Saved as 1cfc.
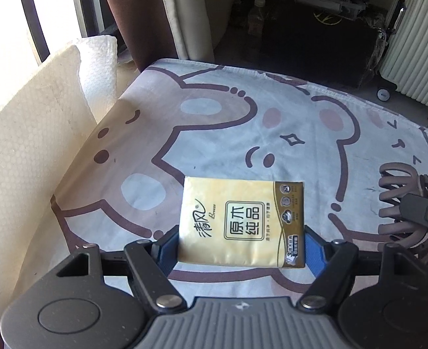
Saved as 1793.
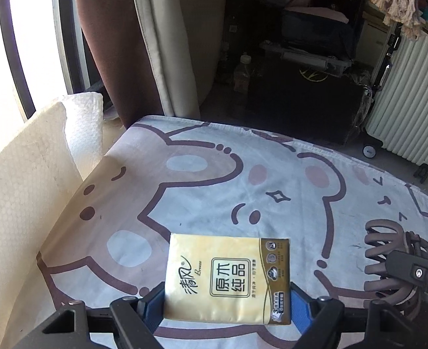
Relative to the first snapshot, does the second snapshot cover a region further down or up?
Up
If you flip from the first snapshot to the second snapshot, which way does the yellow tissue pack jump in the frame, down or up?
Down
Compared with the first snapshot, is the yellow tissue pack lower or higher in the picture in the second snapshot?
Lower
